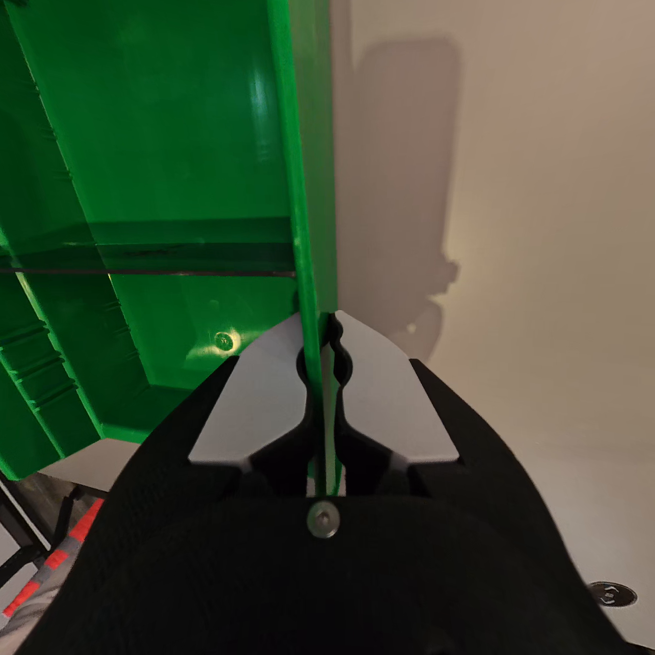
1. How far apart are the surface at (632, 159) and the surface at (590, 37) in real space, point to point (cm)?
Approx. 5.3cm
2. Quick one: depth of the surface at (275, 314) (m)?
Approx. 0.189m
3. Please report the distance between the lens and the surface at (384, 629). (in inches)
Approx. 1.5in
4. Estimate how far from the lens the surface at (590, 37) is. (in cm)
Approx. 10.9cm
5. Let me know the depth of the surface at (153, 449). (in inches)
Approx. 2.6in
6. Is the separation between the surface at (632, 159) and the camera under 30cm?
Yes
